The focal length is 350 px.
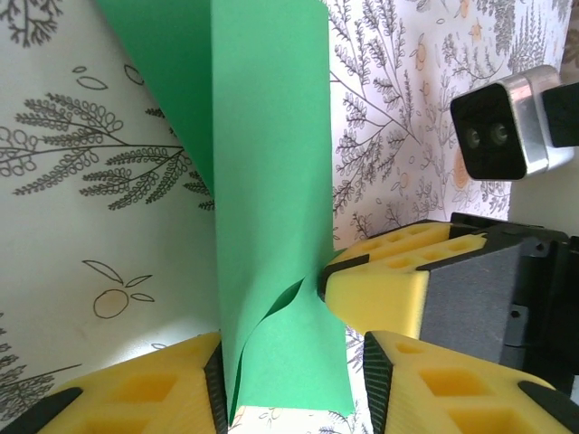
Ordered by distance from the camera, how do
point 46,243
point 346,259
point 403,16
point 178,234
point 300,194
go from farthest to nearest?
point 403,16, point 346,259, point 300,194, point 178,234, point 46,243

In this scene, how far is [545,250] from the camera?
128 mm

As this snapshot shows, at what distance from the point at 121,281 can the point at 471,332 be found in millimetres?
115

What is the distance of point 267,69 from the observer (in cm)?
9.7

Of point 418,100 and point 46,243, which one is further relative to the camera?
point 418,100

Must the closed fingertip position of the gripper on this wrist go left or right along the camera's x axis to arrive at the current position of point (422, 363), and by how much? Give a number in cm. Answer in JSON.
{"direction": "right", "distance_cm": 2.5}

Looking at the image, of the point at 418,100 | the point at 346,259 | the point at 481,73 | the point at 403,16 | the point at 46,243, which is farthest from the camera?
the point at 481,73

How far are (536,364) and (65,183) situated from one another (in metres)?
0.165

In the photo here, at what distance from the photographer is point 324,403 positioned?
161 millimetres

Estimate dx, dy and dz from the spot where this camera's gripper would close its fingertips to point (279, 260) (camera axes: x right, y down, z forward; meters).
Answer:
(-0.006, -0.020, 0.026)

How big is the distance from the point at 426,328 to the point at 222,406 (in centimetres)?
7.4

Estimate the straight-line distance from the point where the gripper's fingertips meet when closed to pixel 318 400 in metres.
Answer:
0.081

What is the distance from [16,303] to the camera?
0.250 feet

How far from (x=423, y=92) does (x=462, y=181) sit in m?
0.102

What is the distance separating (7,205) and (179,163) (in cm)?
4.0

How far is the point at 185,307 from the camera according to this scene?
0.107m

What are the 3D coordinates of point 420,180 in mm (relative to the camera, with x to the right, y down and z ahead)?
(78, -23, 216)

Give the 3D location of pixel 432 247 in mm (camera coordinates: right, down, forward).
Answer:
(55, 12, 137)

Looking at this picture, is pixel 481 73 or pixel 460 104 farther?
pixel 481 73

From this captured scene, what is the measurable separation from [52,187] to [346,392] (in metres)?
0.155

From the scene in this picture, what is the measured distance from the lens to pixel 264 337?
4.99 inches

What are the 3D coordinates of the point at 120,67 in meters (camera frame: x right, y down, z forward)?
(-0.041, -0.036, 0.084)

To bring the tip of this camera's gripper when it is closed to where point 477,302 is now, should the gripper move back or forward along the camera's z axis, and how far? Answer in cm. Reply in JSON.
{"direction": "forward", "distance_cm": 2.8}

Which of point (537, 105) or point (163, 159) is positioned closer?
point (163, 159)

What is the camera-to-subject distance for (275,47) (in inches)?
3.88

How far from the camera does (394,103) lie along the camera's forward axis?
0.179 m

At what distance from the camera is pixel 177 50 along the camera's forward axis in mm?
87
